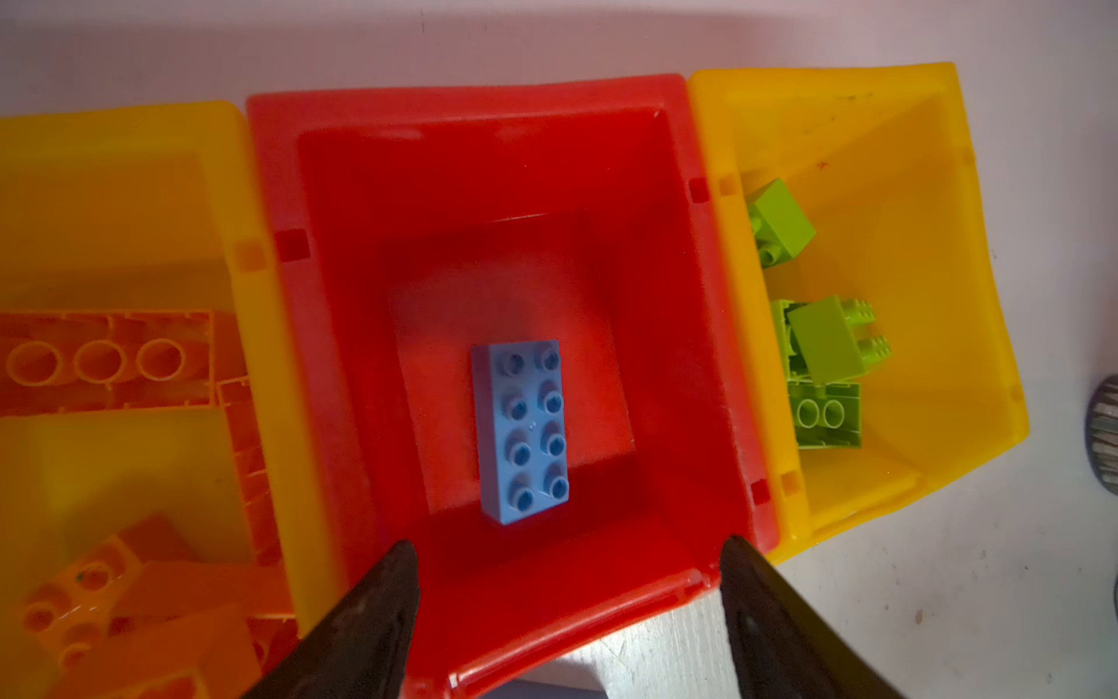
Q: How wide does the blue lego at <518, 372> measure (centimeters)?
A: ~3 centimeters
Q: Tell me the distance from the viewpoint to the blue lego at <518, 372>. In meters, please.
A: ~0.15 meters
